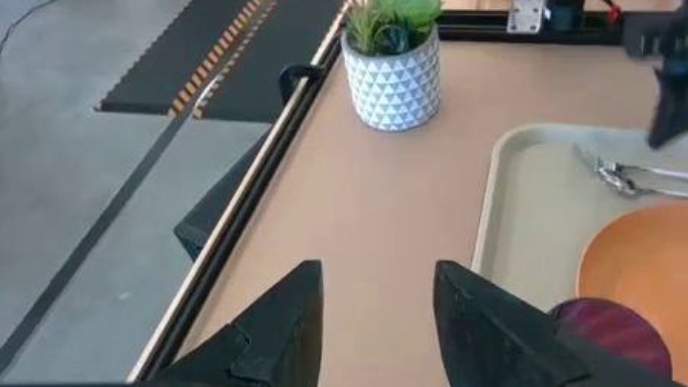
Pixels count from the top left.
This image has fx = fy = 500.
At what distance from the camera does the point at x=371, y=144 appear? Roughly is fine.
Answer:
30 in.
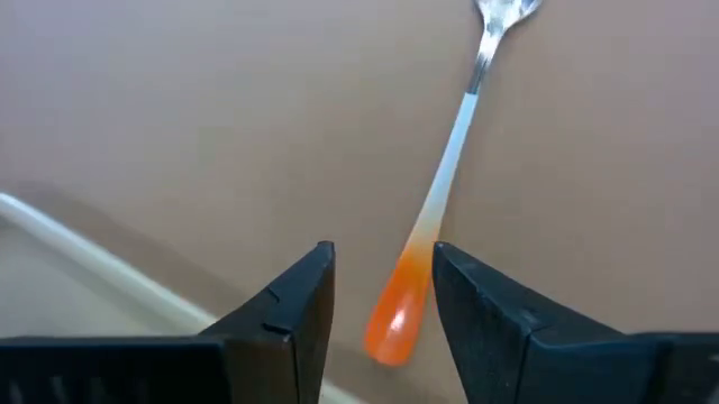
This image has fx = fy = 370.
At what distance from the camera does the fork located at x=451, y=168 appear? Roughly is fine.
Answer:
6 in.
